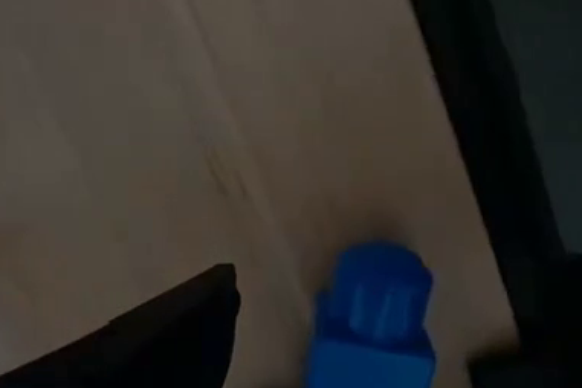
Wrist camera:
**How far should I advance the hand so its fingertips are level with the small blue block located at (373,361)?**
0.008 m

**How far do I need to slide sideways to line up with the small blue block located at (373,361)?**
0.005 m left

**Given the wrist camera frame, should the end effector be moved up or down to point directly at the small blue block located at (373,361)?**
down

